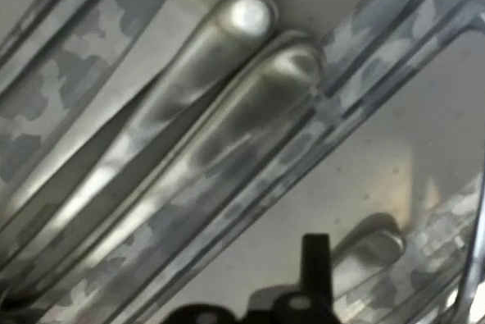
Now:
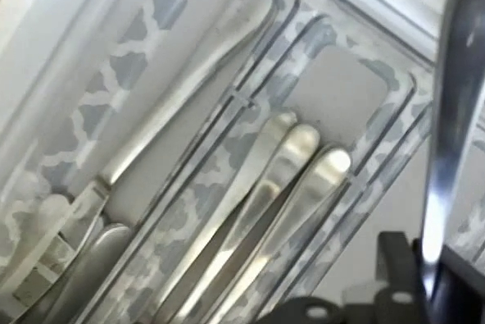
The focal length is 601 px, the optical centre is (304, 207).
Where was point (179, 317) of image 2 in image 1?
[35, 245]
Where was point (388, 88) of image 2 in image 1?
out of view
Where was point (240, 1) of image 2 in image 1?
out of view
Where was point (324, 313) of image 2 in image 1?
on the gripper
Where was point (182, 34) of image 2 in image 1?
out of view
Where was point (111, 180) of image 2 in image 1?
out of view
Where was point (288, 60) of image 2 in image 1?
out of view
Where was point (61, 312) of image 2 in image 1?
out of view
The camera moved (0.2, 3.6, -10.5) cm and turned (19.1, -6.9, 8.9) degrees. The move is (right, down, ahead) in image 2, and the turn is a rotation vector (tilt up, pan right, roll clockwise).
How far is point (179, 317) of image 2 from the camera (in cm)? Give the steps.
Match in image 1: (35, 245)
Lens distortion: small
With the camera's turn undone = (35, 245) rotated by (-19.1, 6.9, -8.9) degrees = (123, 490)
Shift in y = 490 - 317 = 173 px
Pixels from centre = 490 - 207 = 283 px
Depth = (focal length · move down - pixels from centre · move ahead) / shift = (601 · 3.6 - 283 · (-10.5)) / 173 = (2163.6 - (-2971.5)) / 173 = 5135.1 / 173 = 29.7 cm
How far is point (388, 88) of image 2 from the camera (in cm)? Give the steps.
Match in image 1: out of view, so can't triangulate
Depth by eye ≈ 27.7 cm
